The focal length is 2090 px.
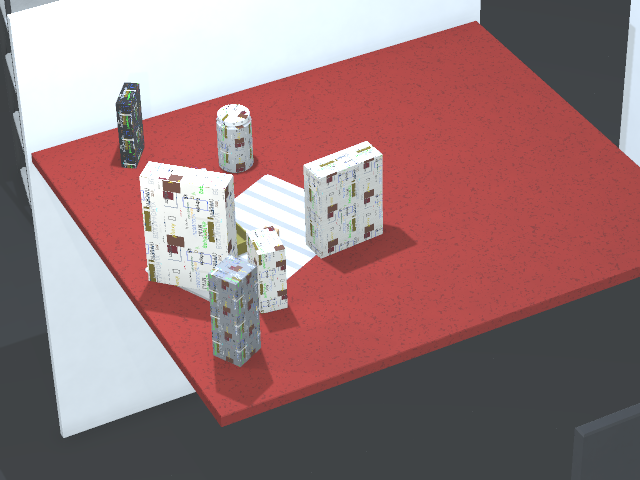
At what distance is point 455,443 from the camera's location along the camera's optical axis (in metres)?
5.538

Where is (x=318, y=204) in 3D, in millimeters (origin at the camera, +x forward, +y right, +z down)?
(4585, -3, -78)

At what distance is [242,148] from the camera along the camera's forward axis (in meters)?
4.897

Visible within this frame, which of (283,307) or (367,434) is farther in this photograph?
(367,434)

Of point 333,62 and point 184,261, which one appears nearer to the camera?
point 184,261

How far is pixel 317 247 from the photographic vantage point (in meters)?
4.667

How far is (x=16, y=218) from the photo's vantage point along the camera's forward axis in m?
6.368

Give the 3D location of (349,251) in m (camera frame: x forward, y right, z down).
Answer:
(4.693, 0.066, 0.026)

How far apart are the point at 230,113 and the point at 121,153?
0.930ft

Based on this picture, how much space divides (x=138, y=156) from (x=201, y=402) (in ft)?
3.162

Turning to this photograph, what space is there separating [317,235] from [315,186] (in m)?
0.133

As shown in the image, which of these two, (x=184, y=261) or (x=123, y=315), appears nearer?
(x=184, y=261)

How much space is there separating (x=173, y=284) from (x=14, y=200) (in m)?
1.949

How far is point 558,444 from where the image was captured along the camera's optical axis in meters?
5.527

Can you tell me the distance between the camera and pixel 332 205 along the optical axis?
4604mm

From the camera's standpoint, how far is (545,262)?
4647 millimetres

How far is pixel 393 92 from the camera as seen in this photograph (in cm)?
520.2

